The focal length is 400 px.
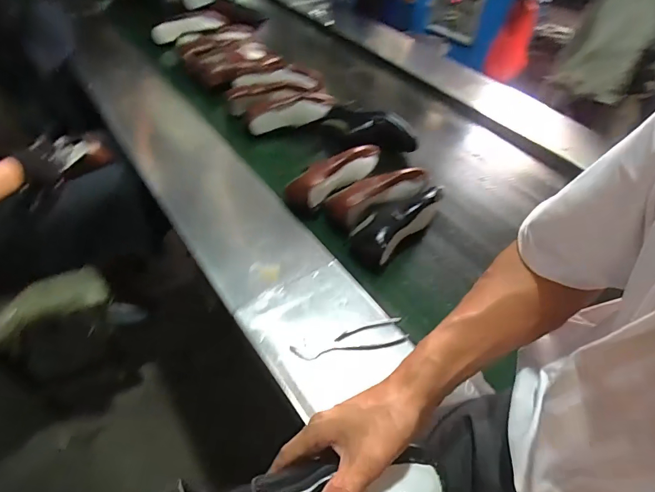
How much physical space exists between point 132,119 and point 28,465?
3.601ft

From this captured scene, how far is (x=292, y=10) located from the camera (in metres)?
1.848

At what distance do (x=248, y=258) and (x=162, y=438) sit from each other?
0.798 meters

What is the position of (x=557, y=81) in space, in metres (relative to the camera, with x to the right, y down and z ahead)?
(0.821, -0.587, 1.439)

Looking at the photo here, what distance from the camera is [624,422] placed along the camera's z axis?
251 millimetres

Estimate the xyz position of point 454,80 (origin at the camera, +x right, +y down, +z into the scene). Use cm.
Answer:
(43.0, -55.8, 136.3)

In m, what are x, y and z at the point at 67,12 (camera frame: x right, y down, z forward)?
(-0.849, -0.760, 1.313)

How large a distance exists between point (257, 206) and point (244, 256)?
14.1 cm

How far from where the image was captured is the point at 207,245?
0.812 m

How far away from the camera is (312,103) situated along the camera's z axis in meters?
1.161

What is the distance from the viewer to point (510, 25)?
232.4 centimetres

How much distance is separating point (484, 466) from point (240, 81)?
124.5 centimetres

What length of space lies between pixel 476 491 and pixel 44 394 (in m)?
1.301

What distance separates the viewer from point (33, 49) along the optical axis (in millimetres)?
1295

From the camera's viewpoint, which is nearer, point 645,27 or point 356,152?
point 356,152

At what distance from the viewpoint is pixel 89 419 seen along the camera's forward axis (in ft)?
3.958

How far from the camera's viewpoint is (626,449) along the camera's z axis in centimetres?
25.0

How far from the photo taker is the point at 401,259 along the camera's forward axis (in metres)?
0.852

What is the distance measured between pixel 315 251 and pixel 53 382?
0.959m

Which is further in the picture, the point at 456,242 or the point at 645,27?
the point at 645,27

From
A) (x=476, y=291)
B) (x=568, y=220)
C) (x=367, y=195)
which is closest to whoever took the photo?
(x=568, y=220)

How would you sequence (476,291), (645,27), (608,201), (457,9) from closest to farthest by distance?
(608,201)
(476,291)
(645,27)
(457,9)

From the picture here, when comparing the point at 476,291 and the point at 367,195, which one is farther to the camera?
the point at 367,195
